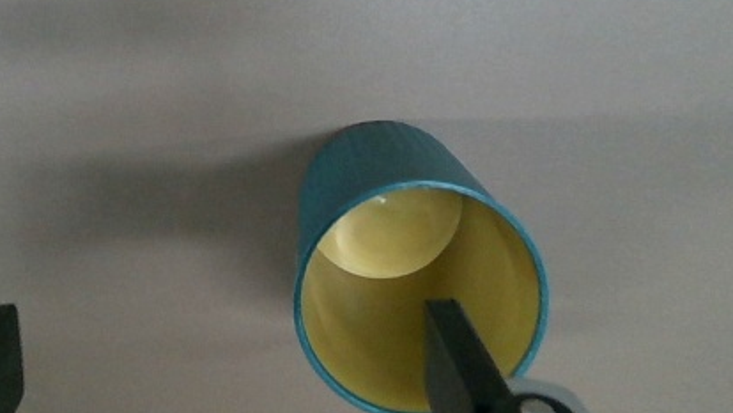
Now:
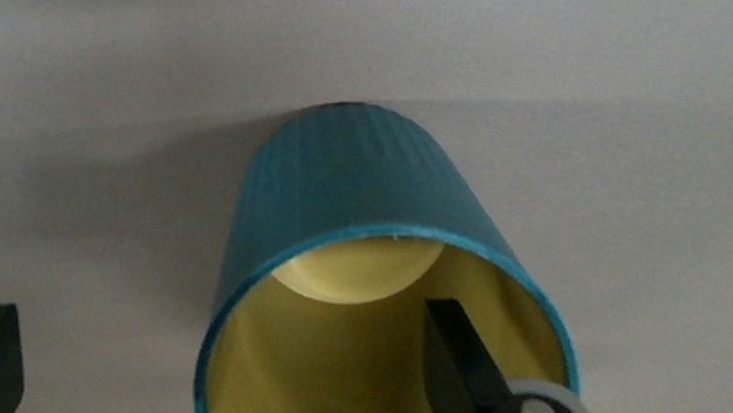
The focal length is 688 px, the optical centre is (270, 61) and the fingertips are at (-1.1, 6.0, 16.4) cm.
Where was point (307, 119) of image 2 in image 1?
[341, 135]
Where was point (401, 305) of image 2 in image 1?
[431, 276]
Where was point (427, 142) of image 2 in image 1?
[439, 148]
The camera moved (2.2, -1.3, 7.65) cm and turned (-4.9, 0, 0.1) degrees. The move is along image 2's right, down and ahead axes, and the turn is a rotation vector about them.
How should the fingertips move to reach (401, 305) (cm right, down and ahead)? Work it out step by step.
Same point in image 1: (431, 276)
Lens distortion: small
Corrected for the turn = (431, 276) rotated by (4.9, 0, -0.1) degrees = (428, 213)
Disparity in y = 213 - 305 = -92 px
Pixels from centre = 213 - 61 = 152 px
Depth = (focal length · move down - pixels from centre · move ahead) / disparity = (688 · (-1.3) - 152 · 7.65) / (-92) = (-894.4 - 1162.8) / (-92) = -2057.2 / (-92) = 22.4 cm
Right of the camera = (x - centre x) · depth / focal length = (401 - 270) · 22.4 / 688 = 4.3 cm
Down from the camera = (y - centre y) · depth / focal length = (305 - 61) · 22.4 / 688 = 7.9 cm
From the fingertips = (right, down, depth) - fingertips = (4.3, 7.9, 22.4) - (-1.1, 6.0, 16.4) = (5.4, 1.9, 6.0) cm
Between the fingers? no
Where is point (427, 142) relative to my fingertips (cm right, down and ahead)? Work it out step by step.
Same point in image 1: (439, 148)
Lens distortion: small
Corrected for the turn = (439, 148) rotated by (4.9, 0, -0.1) degrees = (438, 88)
Disparity in y = 88 - 142 = -54 px
Pixels from centre = 88 - 61 = 27 px
Depth = (focal length · move down - pixels from centre · move ahead) / disparity = (688 · (-1.3) - 27 · 7.65) / (-54) = (-894.4 - 206.55) / (-54) = -1100.95 / (-54) = 20.4 cm
Right of the camera = (x - centre x) · depth / focal length = (427 - 270) · 20.4 / 688 = 4.7 cm
Down from the camera = (y - centre y) · depth / focal length = (142 - 61) · 20.4 / 688 = 2.4 cm
From the fingertips = (right, down, depth) - fingertips = (4.7, 2.4, 20.4) - (-1.1, 6.0, 16.4) = (5.8, -3.6, 4.0) cm
Between the fingers? no
